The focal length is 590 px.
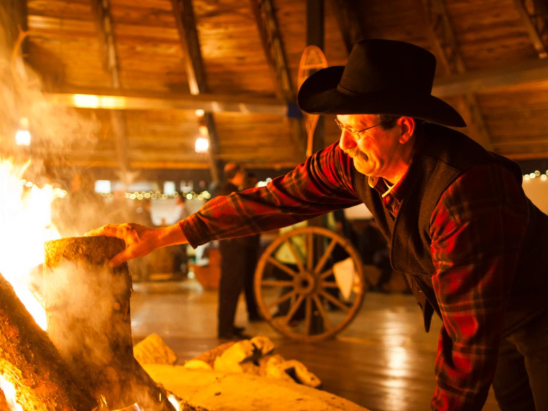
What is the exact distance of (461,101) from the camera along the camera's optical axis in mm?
8369

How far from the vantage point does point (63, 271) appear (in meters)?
1.60

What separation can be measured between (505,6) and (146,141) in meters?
5.64

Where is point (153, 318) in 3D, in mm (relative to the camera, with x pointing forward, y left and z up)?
(5338, 1080, -1018)

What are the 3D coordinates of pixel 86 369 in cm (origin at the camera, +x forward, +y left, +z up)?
(159, 50, -44)

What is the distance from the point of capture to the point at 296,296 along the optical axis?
5.35 m

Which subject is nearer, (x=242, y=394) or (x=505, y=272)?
(x=505, y=272)

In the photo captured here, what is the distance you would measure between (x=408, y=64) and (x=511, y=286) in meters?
0.52

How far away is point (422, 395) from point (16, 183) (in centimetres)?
205

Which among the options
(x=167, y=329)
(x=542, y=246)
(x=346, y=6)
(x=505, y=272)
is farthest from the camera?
(x=346, y=6)

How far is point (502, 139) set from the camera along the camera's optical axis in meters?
8.73

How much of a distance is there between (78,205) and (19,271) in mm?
5940

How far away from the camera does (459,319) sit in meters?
1.14

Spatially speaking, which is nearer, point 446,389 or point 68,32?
point 446,389

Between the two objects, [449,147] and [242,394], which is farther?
[242,394]

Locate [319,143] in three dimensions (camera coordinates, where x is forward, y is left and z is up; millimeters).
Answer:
(4774, -364, 496)

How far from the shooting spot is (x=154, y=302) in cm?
648

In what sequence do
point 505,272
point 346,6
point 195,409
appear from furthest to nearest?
point 346,6 → point 195,409 → point 505,272

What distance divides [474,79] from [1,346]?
5451 millimetres

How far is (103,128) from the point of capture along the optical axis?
9507 mm

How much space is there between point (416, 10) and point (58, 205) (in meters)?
5.15

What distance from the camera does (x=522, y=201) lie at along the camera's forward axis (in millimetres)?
1224

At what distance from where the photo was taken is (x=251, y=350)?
3113 millimetres
